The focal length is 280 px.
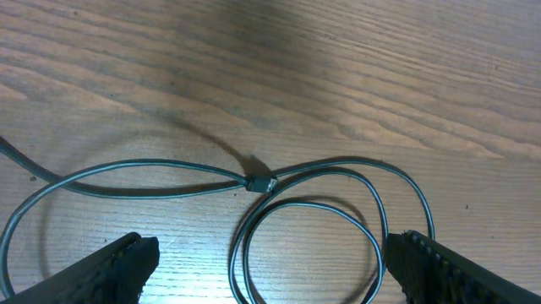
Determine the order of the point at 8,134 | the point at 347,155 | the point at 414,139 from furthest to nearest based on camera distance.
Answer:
the point at 414,139
the point at 347,155
the point at 8,134

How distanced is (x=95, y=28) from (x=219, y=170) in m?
0.140

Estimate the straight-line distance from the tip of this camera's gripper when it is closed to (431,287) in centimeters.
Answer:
4.9

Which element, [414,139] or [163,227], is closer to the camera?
[163,227]

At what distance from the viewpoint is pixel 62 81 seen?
19.5 centimetres

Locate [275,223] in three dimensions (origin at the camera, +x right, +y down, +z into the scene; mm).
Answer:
(2, 61, 234)

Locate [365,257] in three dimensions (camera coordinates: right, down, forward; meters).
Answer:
(0.087, 0.099, 0.257)

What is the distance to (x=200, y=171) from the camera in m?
0.219

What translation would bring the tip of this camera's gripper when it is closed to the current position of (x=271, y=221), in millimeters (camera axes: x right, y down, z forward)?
(0, 25, 139)

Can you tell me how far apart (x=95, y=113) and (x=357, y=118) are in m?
0.218

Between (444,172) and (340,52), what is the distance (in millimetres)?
164

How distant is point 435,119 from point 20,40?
1.177 ft

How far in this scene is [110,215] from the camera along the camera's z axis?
20.2 centimetres

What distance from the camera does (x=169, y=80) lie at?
21.5 centimetres

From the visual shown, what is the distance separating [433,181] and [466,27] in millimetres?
173

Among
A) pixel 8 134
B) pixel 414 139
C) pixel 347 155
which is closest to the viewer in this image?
pixel 8 134

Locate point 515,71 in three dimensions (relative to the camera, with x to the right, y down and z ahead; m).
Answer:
(0.279, -0.093, 0.313)

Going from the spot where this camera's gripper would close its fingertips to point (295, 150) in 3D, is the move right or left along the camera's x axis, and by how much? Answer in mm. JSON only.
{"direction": "right", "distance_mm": 21}

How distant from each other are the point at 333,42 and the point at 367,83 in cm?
5.0

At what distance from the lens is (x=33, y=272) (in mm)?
188

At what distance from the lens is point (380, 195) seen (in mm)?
262

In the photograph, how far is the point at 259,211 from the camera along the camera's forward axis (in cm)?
23.1

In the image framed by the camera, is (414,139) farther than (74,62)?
Yes

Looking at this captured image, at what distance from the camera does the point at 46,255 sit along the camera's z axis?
0.625ft

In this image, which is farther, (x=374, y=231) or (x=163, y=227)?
(x=374, y=231)

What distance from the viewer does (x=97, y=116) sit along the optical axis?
0.201 meters

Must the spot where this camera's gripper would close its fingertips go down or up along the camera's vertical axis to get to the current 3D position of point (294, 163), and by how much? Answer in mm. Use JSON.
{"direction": "up", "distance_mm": 24}
